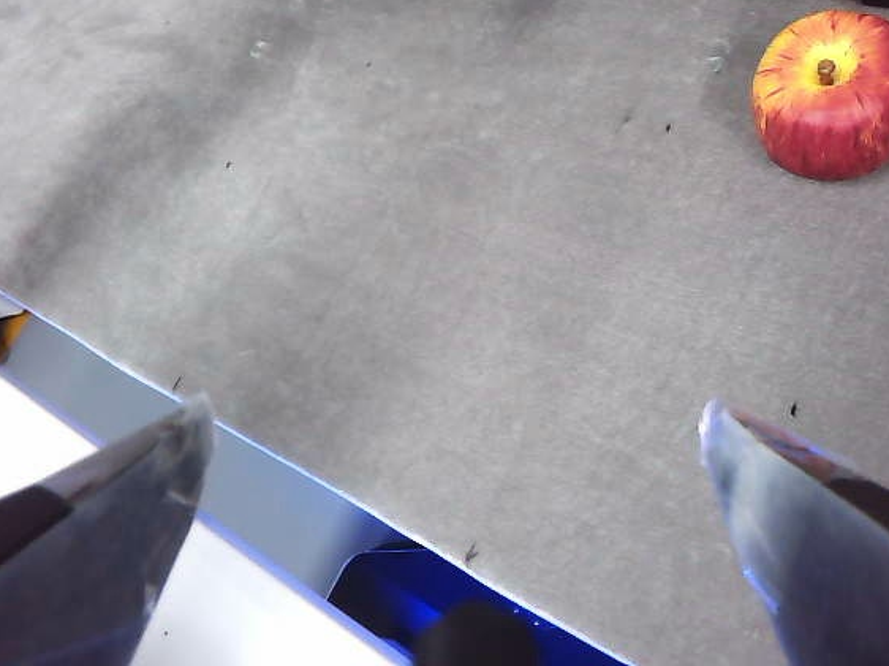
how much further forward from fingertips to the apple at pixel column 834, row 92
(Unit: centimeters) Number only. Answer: 20
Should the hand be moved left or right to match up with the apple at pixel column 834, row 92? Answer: right
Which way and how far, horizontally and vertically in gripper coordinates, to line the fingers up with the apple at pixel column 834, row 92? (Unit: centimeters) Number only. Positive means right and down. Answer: [16, -4]
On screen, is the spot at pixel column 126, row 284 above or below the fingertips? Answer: above
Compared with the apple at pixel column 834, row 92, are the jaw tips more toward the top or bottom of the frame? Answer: bottom
